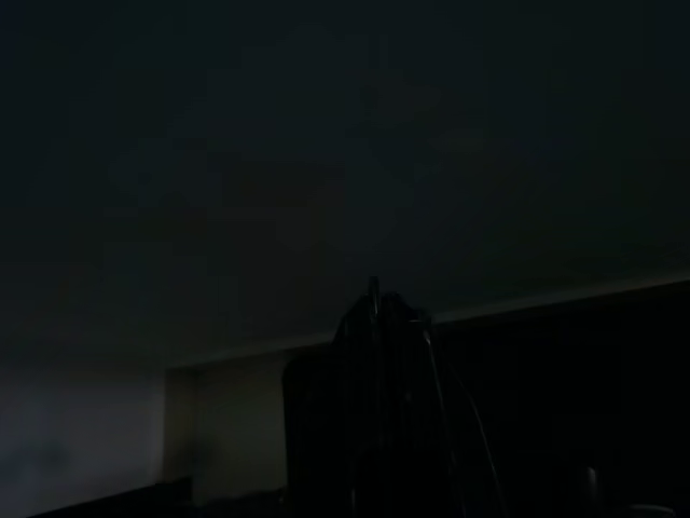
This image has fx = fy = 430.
Pixel (202, 385) is how far from the camera? Answer in m. Just the number.
0.795
